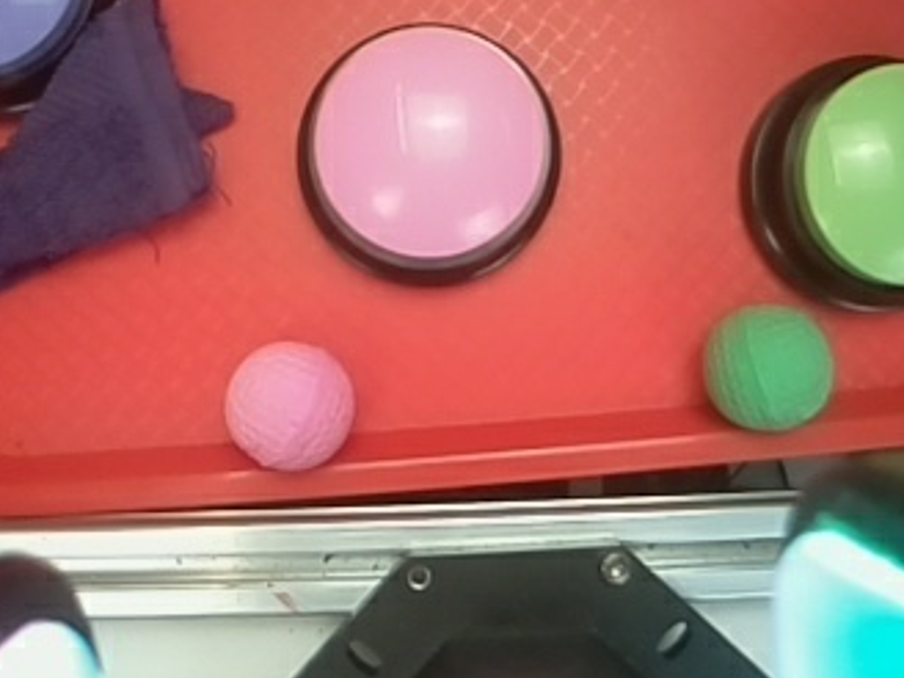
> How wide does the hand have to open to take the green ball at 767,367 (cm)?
4.0 centimeters
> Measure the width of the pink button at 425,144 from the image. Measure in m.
0.079 meters
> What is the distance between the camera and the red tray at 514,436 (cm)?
30.5 centimeters
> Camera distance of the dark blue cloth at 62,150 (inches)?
11.7 inches
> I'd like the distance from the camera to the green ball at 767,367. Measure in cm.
28.6 centimeters
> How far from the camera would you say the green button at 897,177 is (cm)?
28.1 centimeters
